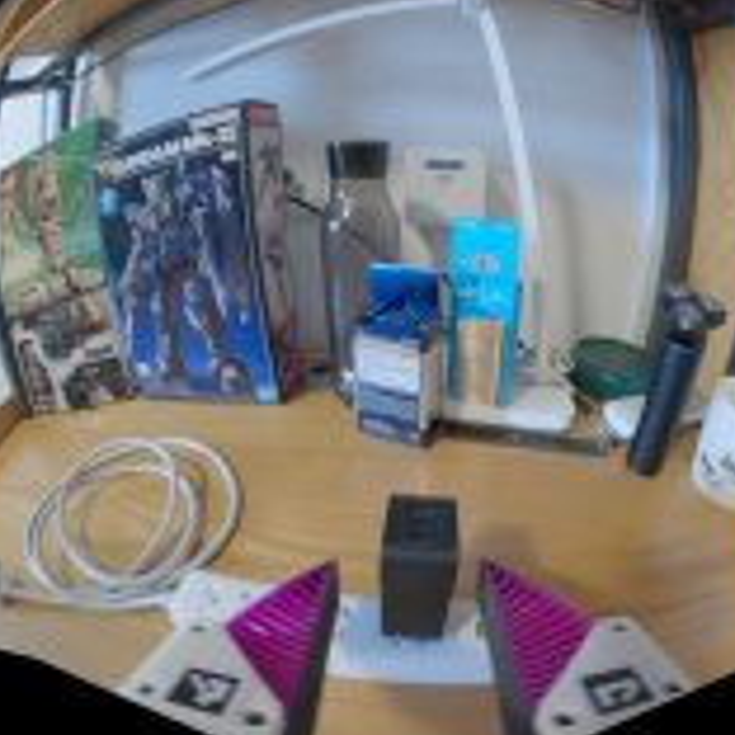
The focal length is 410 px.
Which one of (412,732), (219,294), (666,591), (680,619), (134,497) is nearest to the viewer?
(412,732)

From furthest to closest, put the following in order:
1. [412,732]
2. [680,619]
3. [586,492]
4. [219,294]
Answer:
1. [219,294]
2. [586,492]
3. [680,619]
4. [412,732]

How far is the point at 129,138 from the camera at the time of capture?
0.30 meters

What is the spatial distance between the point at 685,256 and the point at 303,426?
0.50 metres

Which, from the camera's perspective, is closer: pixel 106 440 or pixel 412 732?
pixel 412 732

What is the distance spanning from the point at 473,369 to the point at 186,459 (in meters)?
0.27

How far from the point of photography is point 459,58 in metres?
0.38

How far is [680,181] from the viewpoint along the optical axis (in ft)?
1.15

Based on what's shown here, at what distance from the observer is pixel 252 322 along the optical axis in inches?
14.88

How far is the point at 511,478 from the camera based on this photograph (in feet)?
1.01

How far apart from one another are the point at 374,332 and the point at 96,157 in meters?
0.34

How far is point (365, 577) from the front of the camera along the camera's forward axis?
9.28 inches

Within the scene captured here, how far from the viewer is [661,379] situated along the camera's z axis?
0.849ft

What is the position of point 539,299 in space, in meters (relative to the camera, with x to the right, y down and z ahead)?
(0.156, -0.065, 0.352)

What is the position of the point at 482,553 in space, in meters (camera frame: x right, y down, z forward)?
(0.075, 0.122, 0.245)

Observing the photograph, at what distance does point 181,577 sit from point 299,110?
503 millimetres

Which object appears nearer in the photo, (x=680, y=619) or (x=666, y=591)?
(x=680, y=619)

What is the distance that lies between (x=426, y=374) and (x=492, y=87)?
1.194ft

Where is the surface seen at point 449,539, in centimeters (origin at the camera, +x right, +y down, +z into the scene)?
(3.1, 6.5, 14.5)

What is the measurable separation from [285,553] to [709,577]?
0.31 metres

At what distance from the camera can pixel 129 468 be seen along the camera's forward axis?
0.34 m

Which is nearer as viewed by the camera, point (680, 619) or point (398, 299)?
point (680, 619)

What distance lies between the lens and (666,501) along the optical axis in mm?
258
